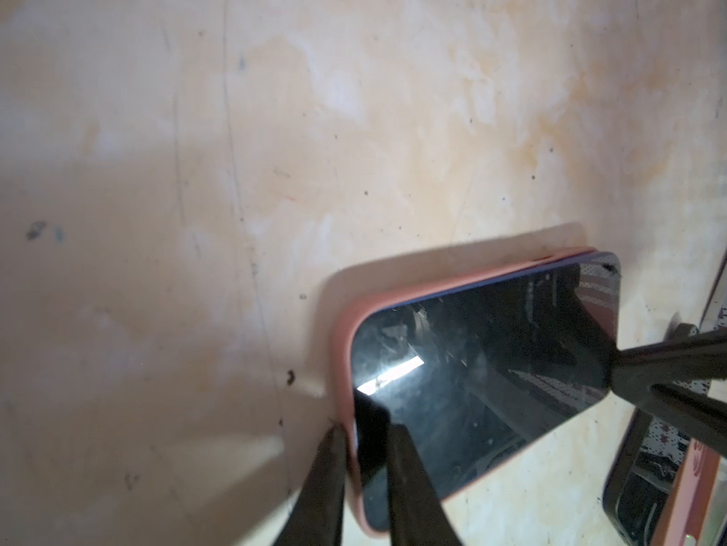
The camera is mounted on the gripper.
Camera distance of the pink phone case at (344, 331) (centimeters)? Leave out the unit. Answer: 8.9
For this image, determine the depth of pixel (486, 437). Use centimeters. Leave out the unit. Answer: 11.6
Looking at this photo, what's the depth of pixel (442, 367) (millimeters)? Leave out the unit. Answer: 103
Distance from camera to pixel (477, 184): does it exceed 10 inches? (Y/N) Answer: N
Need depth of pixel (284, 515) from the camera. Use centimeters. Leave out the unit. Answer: 9.3
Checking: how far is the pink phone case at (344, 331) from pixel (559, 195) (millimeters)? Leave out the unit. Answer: 129
